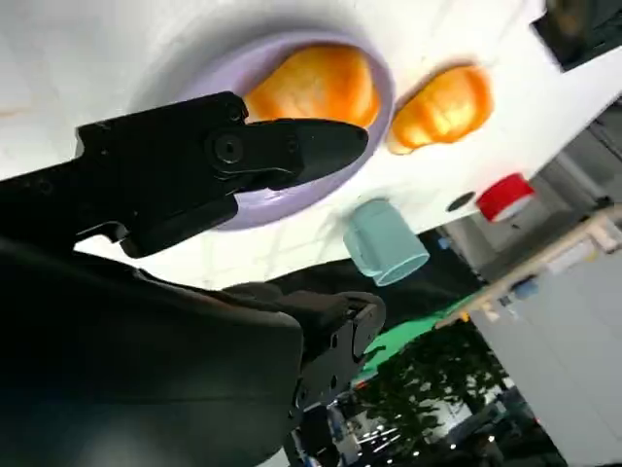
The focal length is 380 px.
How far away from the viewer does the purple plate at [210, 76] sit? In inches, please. 8.4 in
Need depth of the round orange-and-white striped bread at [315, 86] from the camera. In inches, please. 9.7 in
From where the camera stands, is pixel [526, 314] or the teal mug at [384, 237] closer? The teal mug at [384, 237]
